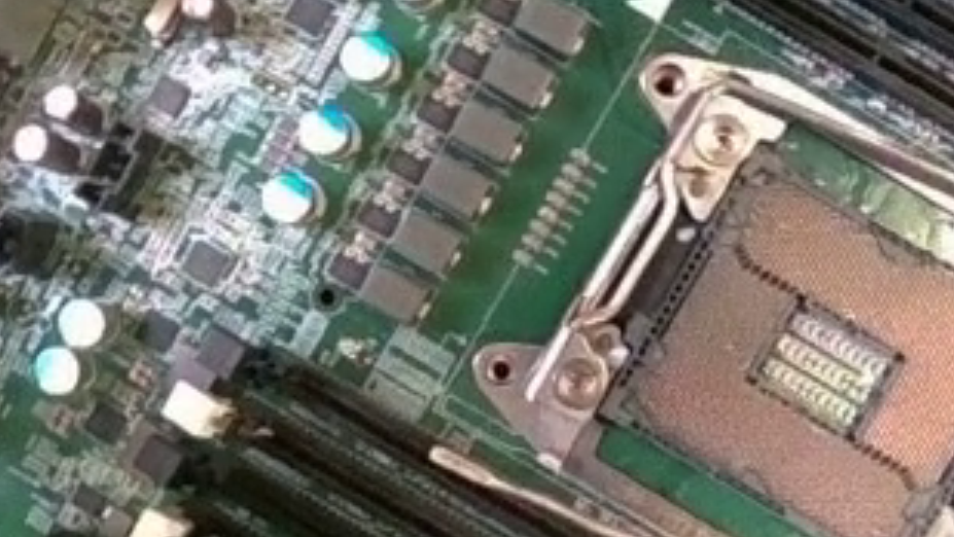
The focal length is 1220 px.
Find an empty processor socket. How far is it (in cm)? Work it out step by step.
Position in the image: (816, 341)
Edge pixels: (750, 490), (894, 238)
Span in pixels = sqrt((894 - 750)^2 + (490 - 238)^2) = 290 px
Real span ≈ 4.8 cm
Depth = focal length * real span / span in pixels = 1220 * 4.8 / 290 = 20.2 cm
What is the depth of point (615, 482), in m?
0.208
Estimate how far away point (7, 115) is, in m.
0.210
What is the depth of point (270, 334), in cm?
21.0
